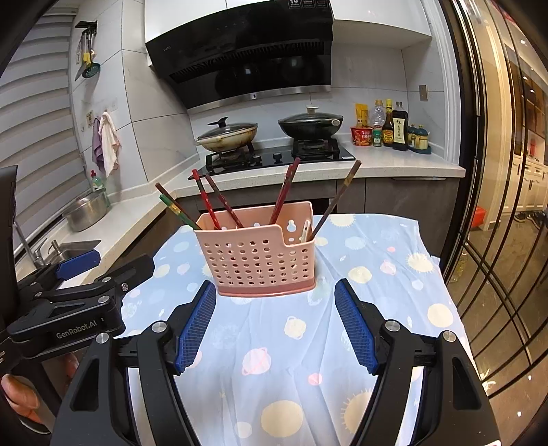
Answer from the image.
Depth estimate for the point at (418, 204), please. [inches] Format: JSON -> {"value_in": 30.6}
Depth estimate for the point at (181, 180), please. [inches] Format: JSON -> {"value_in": 36.9}
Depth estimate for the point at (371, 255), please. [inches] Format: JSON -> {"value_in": 16.3}
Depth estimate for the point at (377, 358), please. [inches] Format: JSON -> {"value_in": 2.4}
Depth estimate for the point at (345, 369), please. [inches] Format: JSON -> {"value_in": 9.1}
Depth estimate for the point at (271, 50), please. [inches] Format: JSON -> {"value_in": 29.4}
